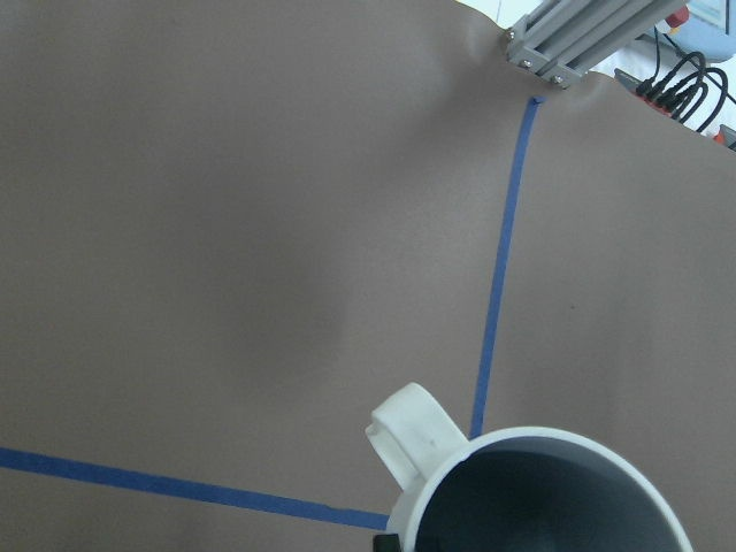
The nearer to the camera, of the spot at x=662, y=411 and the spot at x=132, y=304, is the spot at x=132, y=304.
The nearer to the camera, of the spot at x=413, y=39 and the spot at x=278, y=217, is the spot at x=278, y=217.
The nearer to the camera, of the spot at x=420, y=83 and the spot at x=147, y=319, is the spot at x=147, y=319.
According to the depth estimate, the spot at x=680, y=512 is 17.7 inches from the camera.
